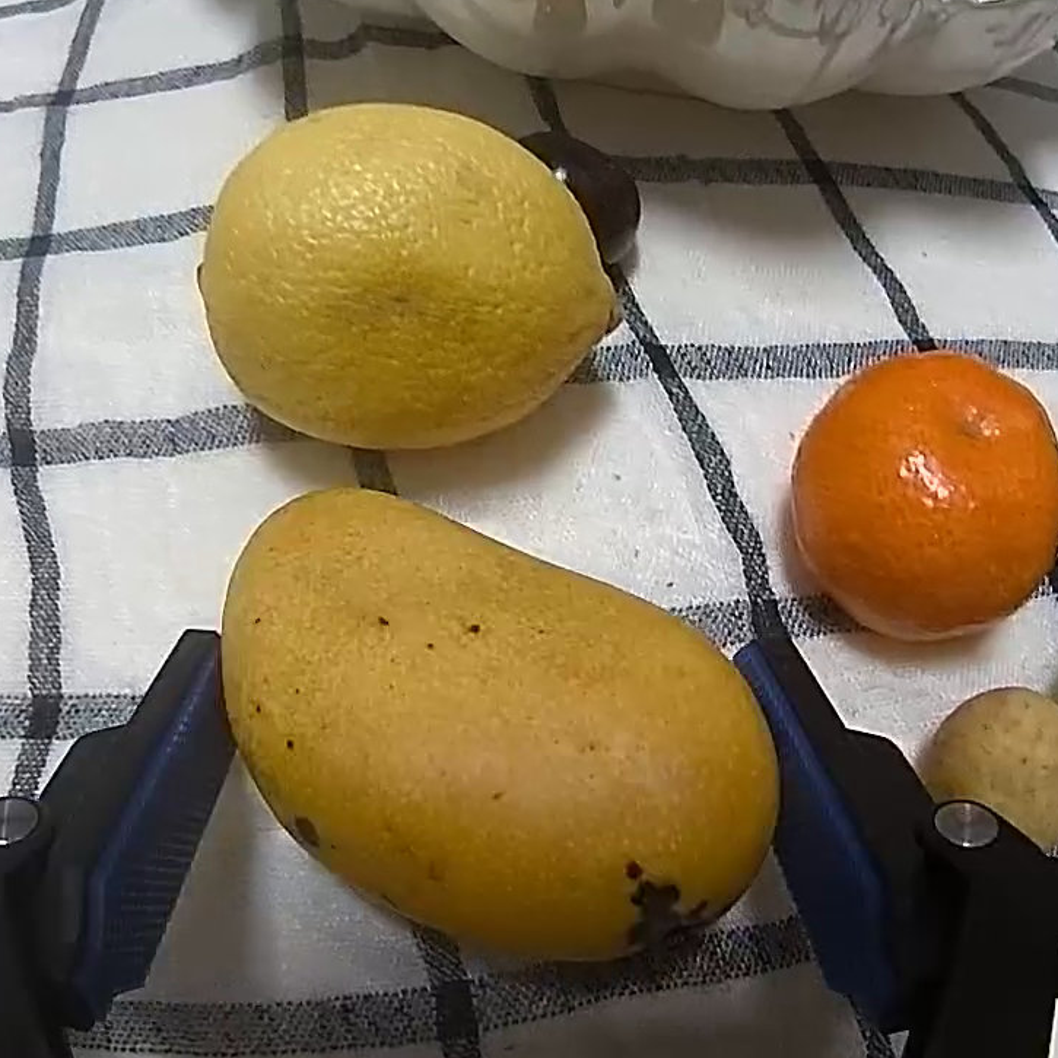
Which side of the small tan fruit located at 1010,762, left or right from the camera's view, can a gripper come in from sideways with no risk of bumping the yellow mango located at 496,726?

right

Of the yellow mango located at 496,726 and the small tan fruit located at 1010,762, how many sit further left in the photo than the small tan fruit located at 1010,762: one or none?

one

